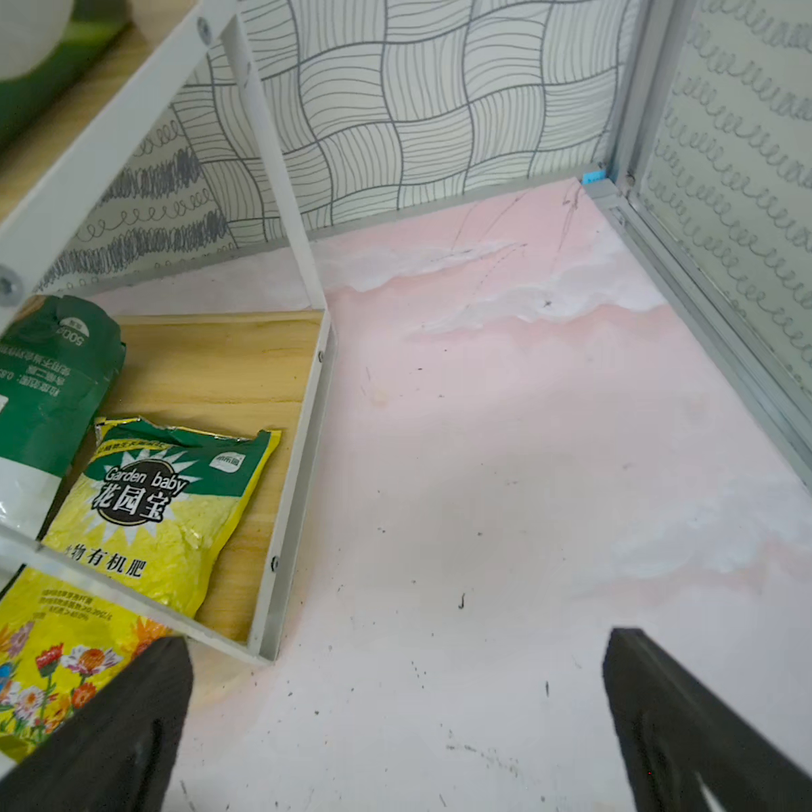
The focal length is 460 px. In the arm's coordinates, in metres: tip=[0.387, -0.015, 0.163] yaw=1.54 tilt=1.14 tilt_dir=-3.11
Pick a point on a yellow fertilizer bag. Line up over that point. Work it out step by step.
Yellow fertilizer bag: at (164, 520)
Going straight down, the gripper lands at: (431, 728)
Error right in the picture ≈ -0.120 m
Error up in the picture ≈ 0.071 m
Picture right, in the arm's axes = (cos(yaw), sin(yaw)) = (cos(1.54), sin(1.54)) = (0.031, 1.000)
Picture up, in the arm's axes = (-sin(yaw), cos(yaw)) = (-1.000, 0.031)
Move = error right * picture right + error up * picture up = -0.120 * (0.031, 1.000) + 0.071 * (-1.000, 0.031) = (-0.075, -0.118) m
Goal = tip + move = (0.387, -0.015) + (-0.075, -0.118) = (0.312, -0.133) m
Distance to move = sqrt((-0.075)^2 + (-0.118)^2) = 0.140 m
Lined up before the move (within 0.02 m)? 0.140 >= 0.02, so no
